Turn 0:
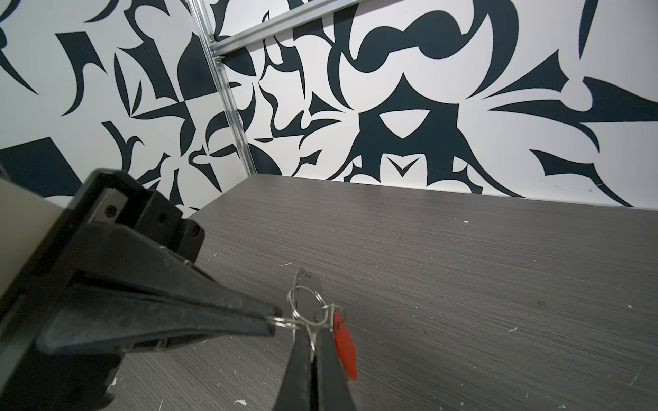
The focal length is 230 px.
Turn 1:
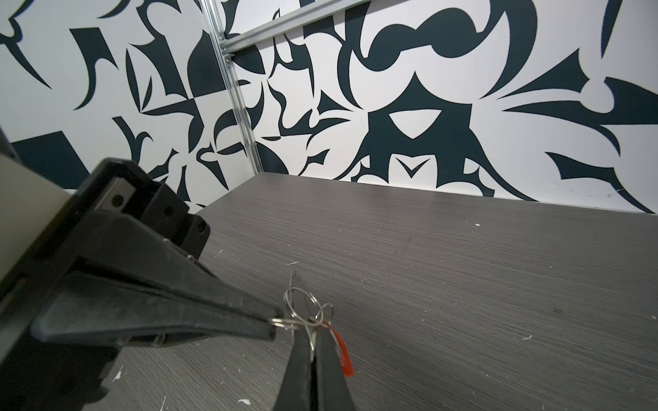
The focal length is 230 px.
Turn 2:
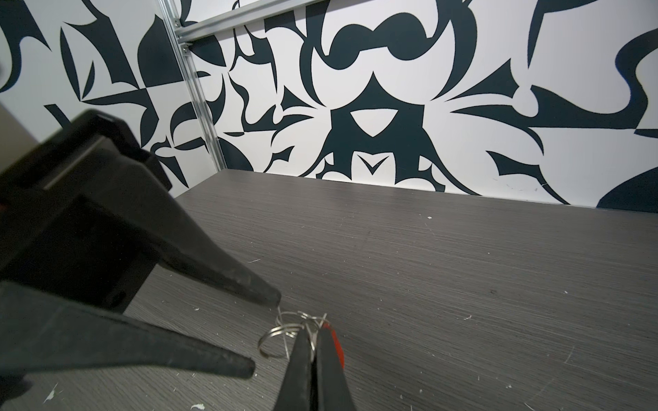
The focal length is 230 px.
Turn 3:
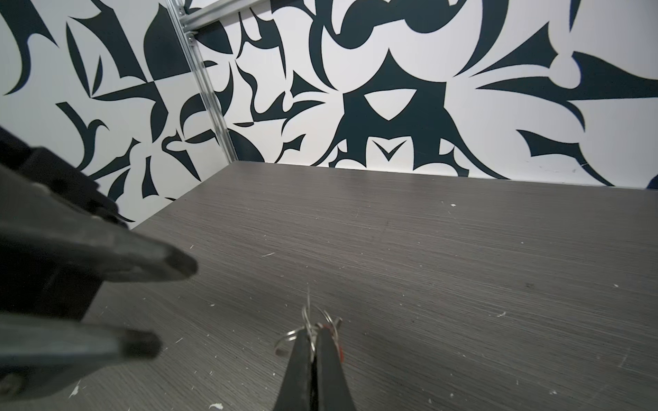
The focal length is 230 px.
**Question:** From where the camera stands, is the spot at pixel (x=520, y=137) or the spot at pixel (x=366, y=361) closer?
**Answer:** spot at pixel (x=366, y=361)

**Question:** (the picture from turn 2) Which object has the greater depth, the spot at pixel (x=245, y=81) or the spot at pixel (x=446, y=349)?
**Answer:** spot at pixel (x=245, y=81)

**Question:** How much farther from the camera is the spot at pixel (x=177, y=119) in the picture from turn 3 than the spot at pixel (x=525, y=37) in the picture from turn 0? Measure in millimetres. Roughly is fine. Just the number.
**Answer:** 283

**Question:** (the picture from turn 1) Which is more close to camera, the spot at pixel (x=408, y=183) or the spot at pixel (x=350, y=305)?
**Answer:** spot at pixel (x=350, y=305)

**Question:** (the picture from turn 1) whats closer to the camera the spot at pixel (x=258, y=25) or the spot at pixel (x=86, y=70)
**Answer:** spot at pixel (x=86, y=70)

